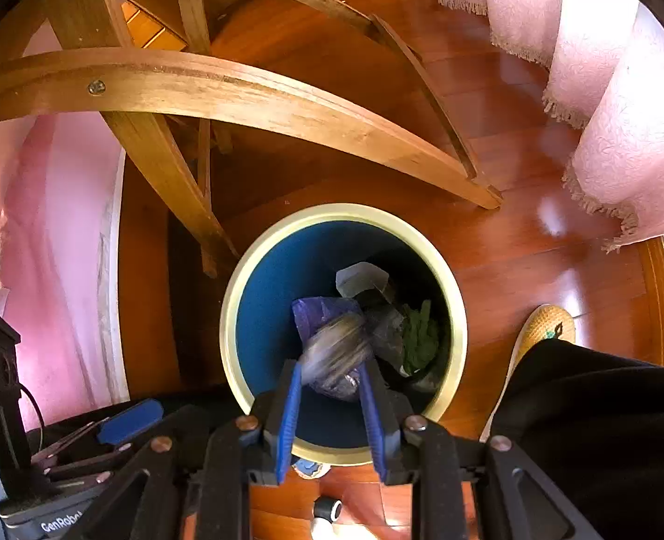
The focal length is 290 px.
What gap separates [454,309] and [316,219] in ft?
0.482

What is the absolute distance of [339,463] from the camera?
212 mm

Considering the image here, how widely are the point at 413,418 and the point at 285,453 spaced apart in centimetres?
4.1

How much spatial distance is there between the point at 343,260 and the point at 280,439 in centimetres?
32.9

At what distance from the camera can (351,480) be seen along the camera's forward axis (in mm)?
440

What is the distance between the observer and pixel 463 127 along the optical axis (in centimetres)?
46.7

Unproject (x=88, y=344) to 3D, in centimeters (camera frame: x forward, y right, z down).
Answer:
(27.7, -33.9, 9.5)

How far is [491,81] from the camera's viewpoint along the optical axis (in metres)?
0.452

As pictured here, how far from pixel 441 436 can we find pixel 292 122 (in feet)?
0.636

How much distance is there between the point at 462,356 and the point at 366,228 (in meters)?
0.144

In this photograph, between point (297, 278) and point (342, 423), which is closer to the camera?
point (342, 423)

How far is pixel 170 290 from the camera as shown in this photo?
478 millimetres

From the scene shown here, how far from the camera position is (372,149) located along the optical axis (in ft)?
0.738

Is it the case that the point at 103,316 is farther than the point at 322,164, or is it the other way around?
the point at 322,164

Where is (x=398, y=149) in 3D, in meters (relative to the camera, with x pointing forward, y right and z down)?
(0.230, 0.058, -0.106)

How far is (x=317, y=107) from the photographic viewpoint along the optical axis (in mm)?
166

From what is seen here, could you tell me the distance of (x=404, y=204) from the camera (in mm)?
489

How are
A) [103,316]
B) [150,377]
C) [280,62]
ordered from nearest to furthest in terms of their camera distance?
[103,316] → [150,377] → [280,62]

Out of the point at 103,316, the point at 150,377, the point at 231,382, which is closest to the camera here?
the point at 231,382

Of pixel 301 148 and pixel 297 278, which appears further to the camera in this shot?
pixel 301 148

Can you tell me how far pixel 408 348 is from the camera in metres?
0.358

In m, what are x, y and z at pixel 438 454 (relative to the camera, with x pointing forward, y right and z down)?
(0.059, 0.028, 0.048)

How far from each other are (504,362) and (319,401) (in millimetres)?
305
